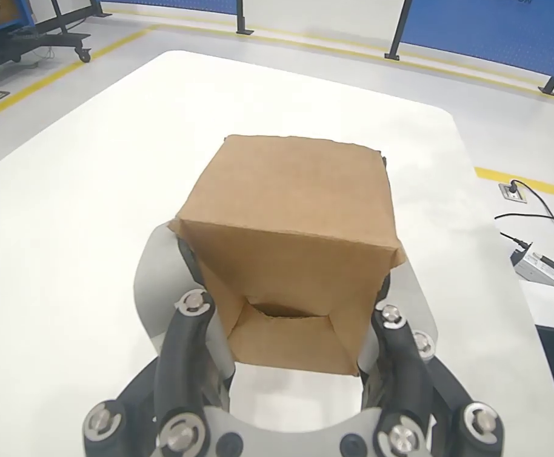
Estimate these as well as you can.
Of the point at <71, 304> and the point at <536, 298>, the camera is closer to the point at <71, 304>.
From the camera's viewpoint, the closer of the point at <399, 285> and the point at <395, 428> is the point at <395, 428>.
The z-distance from the camera to the point at <332, 168> is 12.8 centimeters.
From the camera's viewpoint, the farther of the point at <459, 410> and the point at <552, 108> is the point at <552, 108>.
